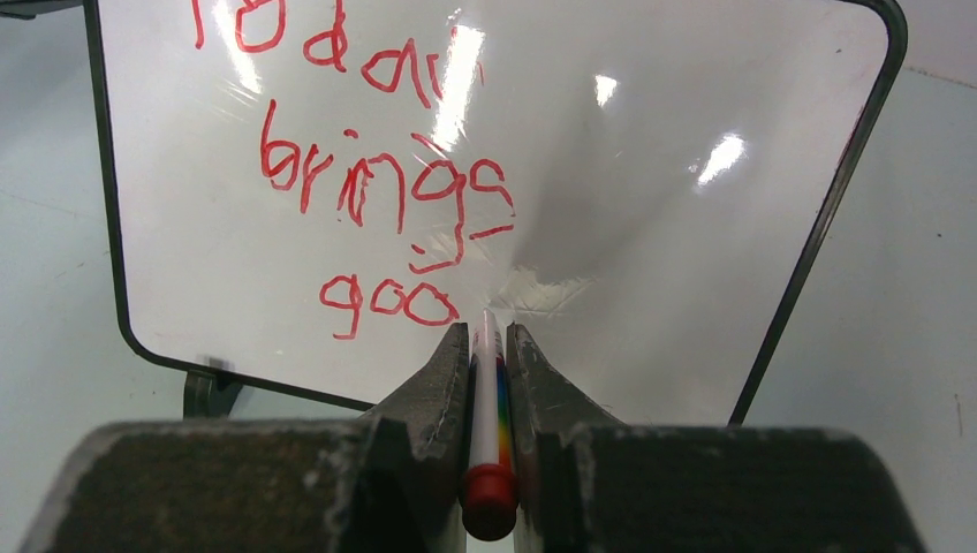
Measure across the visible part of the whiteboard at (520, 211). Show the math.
Actual span ≈ 30.2 cm
Opposite edges: (110, 211), (832, 211)
Span in the image = 832 - 110 = 722 px
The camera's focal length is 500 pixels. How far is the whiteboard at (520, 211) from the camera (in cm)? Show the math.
Depth = focal length · actual span / span in the image = 500 · 30.2 / 722 = 20.9 cm
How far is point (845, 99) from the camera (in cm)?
17.2
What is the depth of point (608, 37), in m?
0.175
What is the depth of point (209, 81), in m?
0.196
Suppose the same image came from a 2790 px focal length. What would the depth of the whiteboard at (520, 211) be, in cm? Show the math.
Depth = focal length · actual span / span in the image = 2790 · 30.2 / 722 = 116.7 cm
